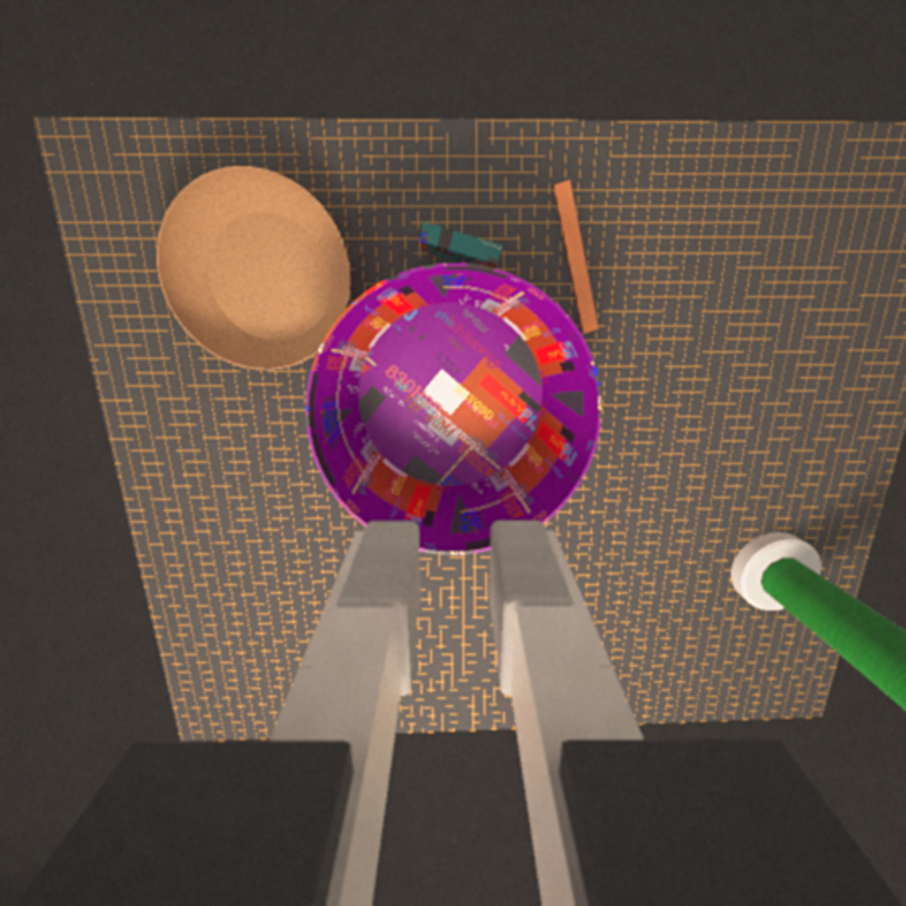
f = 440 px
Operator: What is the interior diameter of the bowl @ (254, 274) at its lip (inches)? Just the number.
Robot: 6.0
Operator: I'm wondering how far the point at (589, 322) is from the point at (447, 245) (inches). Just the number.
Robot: 6.2
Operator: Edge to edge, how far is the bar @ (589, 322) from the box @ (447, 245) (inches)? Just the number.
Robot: 2.5
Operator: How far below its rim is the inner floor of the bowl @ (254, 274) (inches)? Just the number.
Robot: 1.4
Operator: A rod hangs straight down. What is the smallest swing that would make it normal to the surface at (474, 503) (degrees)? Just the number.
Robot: 78
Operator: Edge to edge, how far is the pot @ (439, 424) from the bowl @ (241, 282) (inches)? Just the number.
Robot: 0.6
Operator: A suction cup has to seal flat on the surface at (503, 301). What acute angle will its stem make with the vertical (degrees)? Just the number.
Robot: 78
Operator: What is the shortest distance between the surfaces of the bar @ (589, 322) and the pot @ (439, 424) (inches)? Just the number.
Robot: 1.9
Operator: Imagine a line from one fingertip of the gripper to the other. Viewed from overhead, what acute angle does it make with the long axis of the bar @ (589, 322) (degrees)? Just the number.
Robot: 74
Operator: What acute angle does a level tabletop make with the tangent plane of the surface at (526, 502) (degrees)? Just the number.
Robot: 82
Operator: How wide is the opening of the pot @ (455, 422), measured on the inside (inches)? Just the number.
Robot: 8.6
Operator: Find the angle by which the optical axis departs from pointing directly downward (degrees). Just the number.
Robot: 16
